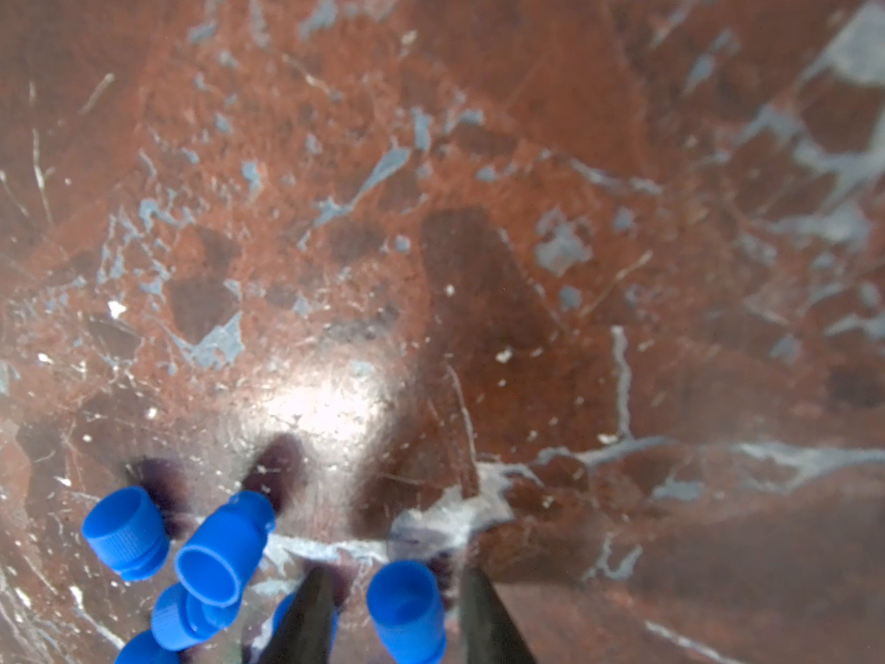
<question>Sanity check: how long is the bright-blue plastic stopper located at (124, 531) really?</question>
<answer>~2.3 cm</answer>
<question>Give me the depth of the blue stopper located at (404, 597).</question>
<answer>~9.5 cm</answer>
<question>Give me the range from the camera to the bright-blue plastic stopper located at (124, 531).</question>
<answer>~10.7 cm</answer>
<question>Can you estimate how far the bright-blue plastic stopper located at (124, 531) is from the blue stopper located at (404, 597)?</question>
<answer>~6.9 cm</answer>
